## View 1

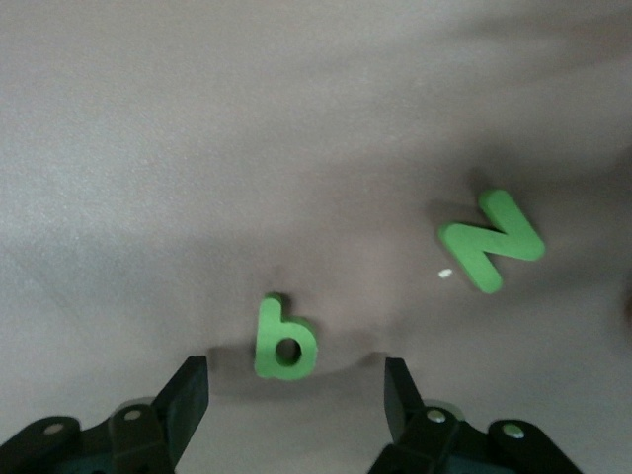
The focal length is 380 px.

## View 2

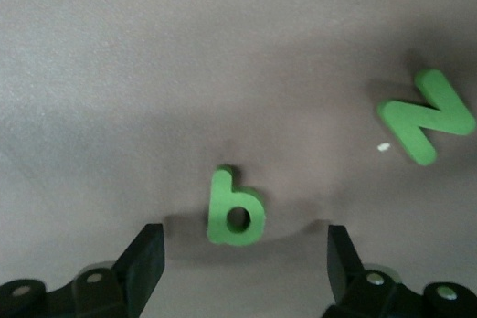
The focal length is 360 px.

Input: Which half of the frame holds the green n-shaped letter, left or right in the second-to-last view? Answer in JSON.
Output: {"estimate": "right"}
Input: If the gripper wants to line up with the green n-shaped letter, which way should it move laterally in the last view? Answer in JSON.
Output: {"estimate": "right"}
